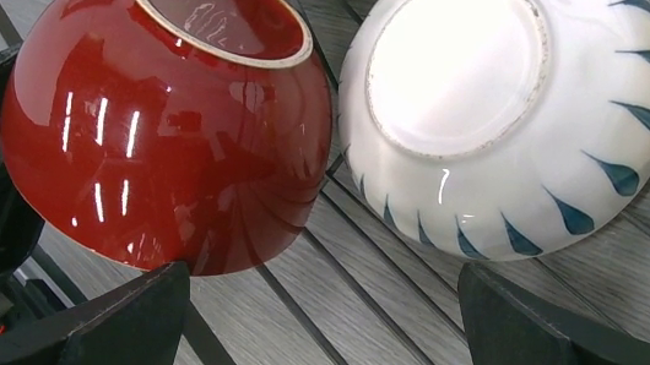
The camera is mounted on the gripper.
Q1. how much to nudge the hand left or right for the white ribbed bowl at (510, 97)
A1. right by 5.1 cm

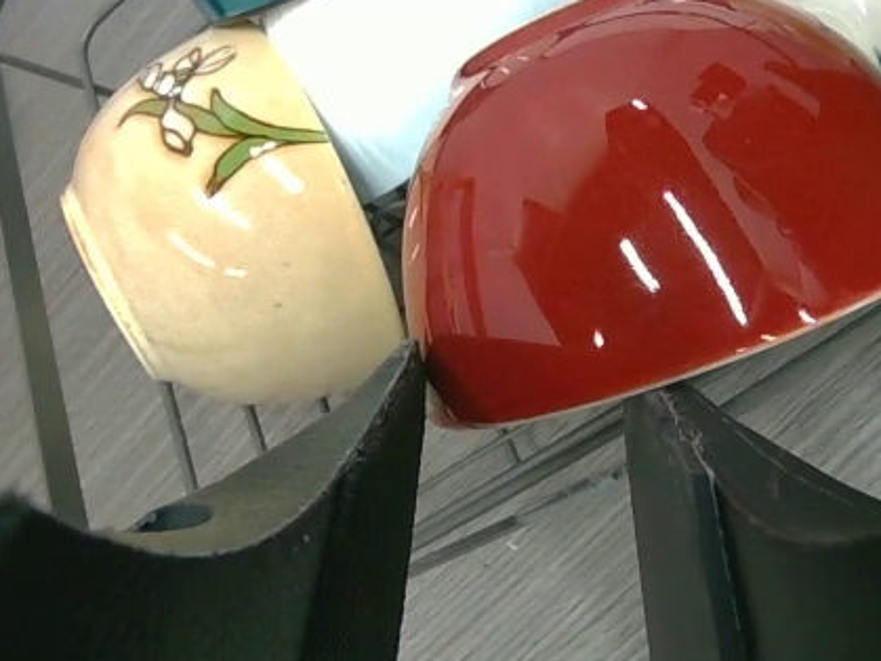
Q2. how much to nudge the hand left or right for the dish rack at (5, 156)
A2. left by 30.2 cm

